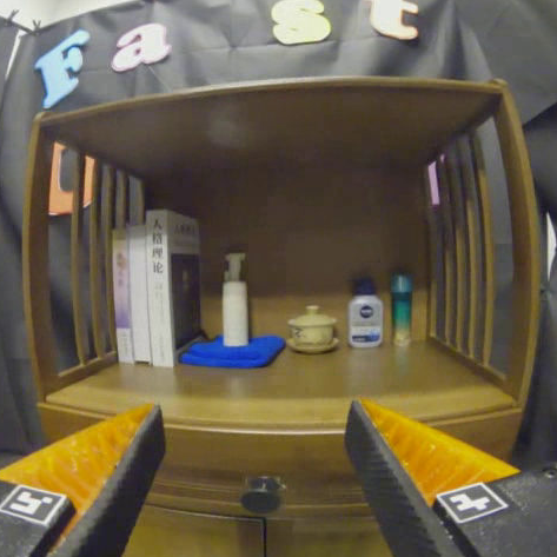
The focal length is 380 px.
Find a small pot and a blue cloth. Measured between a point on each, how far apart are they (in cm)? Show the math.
Small pot: at (313, 325), depth ≈ 61.2 cm
Blue cloth: at (209, 355), depth ≈ 57.0 cm
Difference in the image plane ≈ 17.4 cm
Depth difference = 61.2 - 57.0 = 4.2 cm
Distance = √(difference in the image plane² + depth difference²) = √(17.4² + 4.2²) = 17.9 cm
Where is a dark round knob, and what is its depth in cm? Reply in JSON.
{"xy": [262, 498], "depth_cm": 30.0}
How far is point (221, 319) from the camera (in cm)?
70.8
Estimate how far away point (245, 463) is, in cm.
33.9
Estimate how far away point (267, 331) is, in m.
0.70
